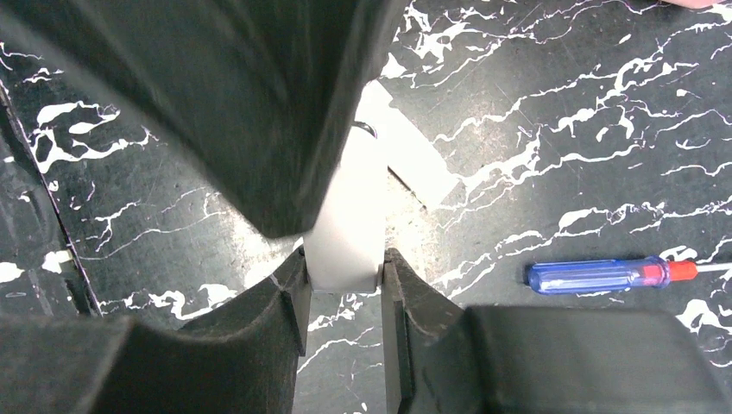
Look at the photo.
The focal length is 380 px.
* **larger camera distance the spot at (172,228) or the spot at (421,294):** spot at (172,228)
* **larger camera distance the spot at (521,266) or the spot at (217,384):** spot at (521,266)
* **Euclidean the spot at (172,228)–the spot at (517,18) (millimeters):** 279
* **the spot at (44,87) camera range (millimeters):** 238
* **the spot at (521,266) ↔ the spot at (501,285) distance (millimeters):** 20
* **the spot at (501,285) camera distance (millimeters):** 275
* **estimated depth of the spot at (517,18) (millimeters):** 259
